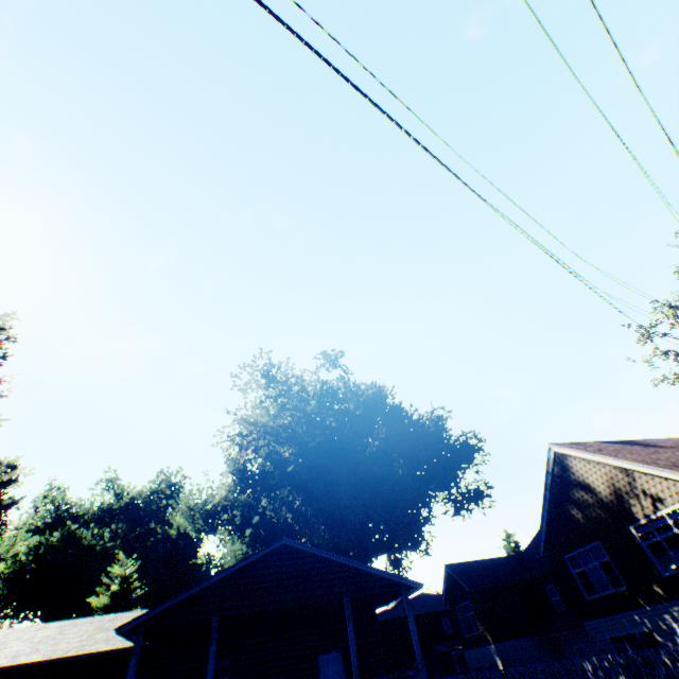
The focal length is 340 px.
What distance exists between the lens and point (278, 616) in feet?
48.0

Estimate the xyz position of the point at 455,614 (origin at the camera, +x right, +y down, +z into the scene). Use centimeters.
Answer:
(1019, 2414, 2977)

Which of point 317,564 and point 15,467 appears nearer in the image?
point 317,564

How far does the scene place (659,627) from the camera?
49.3 feet

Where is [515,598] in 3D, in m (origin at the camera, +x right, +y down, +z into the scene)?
(14.21, 20.99, 27.47)

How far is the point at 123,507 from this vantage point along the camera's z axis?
61.9 m

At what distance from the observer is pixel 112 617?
18.5m

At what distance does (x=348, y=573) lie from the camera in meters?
14.3

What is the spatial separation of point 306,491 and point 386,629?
94.5 feet

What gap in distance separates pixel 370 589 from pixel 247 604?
16.1 feet

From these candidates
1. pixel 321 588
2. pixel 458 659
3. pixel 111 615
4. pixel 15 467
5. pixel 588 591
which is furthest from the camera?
pixel 15 467

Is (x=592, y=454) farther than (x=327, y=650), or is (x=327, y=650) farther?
(x=592, y=454)

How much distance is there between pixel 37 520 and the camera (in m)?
50.7

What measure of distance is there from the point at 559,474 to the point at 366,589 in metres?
13.7

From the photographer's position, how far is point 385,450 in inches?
1341

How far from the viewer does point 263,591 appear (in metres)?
13.3

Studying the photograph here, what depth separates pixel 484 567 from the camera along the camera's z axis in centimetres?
3023

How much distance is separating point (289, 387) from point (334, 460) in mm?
8623

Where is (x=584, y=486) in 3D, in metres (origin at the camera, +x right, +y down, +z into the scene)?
(13.46, 8.09, 18.69)

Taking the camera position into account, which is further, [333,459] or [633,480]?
[333,459]

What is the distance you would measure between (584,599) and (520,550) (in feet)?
122

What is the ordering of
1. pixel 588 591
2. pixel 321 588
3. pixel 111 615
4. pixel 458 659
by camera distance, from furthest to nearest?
1. pixel 458 659
2. pixel 588 591
3. pixel 111 615
4. pixel 321 588

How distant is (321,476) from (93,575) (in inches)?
1518
